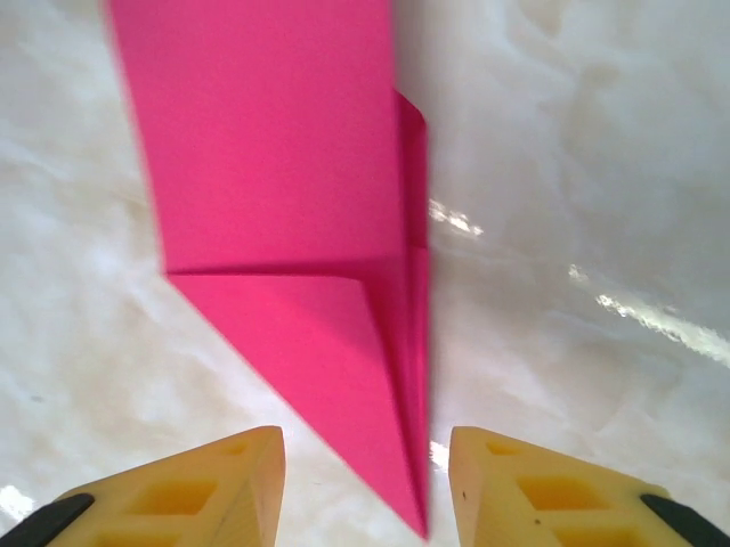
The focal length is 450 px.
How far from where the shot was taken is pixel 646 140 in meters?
0.110

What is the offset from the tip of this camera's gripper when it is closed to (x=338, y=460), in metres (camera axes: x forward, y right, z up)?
(0.057, -0.010, -0.026)

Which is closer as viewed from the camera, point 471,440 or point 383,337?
point 471,440

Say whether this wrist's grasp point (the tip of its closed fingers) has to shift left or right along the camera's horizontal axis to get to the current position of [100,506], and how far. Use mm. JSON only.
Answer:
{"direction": "left", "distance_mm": 37}

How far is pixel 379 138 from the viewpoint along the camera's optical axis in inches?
4.29

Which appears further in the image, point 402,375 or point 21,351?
point 21,351

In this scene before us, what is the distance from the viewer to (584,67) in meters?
0.112

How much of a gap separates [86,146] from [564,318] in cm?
17.1

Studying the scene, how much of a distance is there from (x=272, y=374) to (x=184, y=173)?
6.5 centimetres

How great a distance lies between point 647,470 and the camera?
12.2 cm

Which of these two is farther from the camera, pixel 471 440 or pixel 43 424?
pixel 43 424

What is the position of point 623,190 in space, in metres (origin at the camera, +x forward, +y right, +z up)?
(0.113, 0.066, 0.022)

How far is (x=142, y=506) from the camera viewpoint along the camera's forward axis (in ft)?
0.214

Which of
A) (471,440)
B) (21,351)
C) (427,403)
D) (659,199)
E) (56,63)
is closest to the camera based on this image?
(471,440)

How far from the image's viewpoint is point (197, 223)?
135mm

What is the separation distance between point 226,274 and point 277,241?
0.077 ft

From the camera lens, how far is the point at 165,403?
169mm

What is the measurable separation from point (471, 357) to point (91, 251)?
14.3cm

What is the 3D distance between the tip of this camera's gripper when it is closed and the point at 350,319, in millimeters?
36

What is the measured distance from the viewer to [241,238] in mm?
128

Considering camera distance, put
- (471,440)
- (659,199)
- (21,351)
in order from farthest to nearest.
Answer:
1. (21,351)
2. (659,199)
3. (471,440)

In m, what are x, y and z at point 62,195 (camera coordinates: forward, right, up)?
(0.168, -0.115, 0.031)

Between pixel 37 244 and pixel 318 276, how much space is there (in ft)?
0.430

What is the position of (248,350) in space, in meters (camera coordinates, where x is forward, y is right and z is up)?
(0.135, -0.035, -0.022)

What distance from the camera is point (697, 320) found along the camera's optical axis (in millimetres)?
113

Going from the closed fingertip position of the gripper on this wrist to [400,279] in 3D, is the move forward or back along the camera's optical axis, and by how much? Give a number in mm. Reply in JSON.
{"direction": "forward", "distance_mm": 22}

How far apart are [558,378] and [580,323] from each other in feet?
0.056
